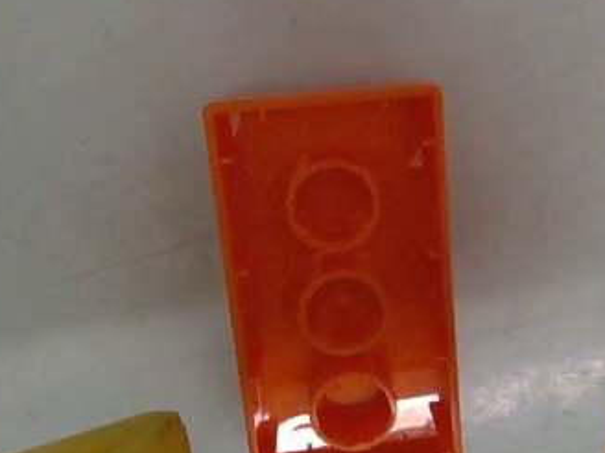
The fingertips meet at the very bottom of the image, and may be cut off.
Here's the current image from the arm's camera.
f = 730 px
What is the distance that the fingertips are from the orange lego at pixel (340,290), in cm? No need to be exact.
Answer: 2
